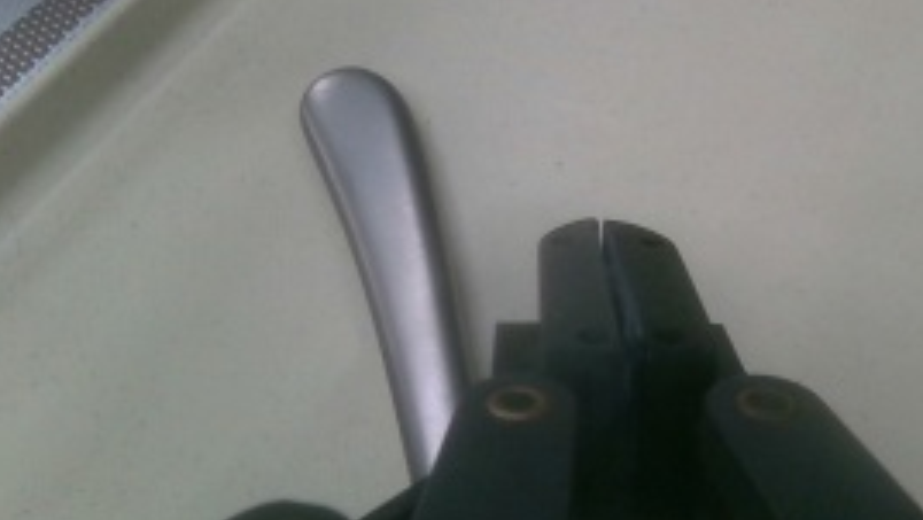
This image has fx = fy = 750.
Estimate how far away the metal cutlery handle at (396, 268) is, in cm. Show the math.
Physical size ≈ 1.4 cm
Endpoints: (364, 278), (443, 254)
Apparent size = √((443 - 364)² + (278 - 254)²) = 83 px
Distance from the camera = focal length × physical size / apparent size = 750 × 1.4 / 83 = 12.7 cm
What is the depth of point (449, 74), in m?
0.140
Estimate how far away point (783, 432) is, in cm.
6.7
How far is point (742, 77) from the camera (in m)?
0.138
